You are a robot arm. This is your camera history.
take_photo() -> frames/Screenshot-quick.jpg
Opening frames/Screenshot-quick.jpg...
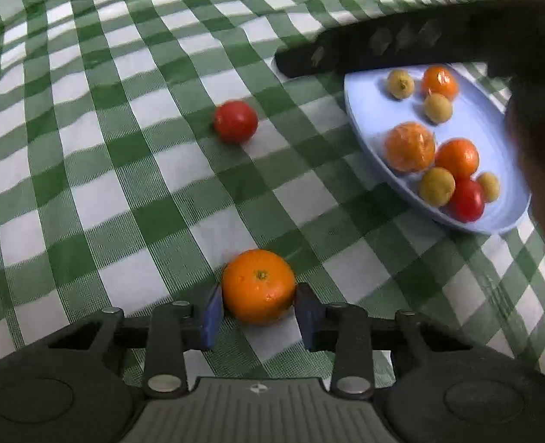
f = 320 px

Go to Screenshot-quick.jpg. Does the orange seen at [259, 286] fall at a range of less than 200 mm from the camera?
Yes
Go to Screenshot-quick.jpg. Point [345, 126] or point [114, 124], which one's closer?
point [114, 124]
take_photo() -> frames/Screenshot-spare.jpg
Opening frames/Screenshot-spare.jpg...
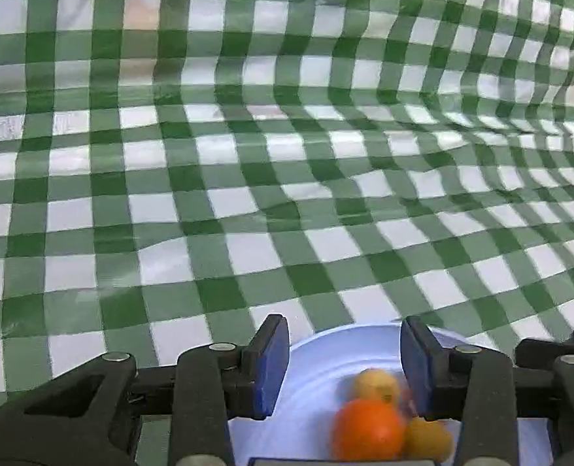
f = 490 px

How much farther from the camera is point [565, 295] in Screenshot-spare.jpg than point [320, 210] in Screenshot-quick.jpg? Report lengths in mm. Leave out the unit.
155
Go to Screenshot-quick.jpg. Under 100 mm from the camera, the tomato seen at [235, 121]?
No
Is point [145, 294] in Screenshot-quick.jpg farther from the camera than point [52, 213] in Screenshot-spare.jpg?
No
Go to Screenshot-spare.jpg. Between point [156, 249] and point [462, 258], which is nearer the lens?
point [156, 249]
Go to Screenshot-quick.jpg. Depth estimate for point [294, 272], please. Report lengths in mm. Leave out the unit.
187
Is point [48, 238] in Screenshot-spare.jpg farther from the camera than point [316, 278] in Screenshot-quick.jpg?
Yes
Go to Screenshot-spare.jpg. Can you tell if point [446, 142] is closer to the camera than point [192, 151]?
No
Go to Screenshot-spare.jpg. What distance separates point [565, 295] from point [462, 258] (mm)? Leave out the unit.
103
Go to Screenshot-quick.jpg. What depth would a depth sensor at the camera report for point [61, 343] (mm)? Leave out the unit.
68
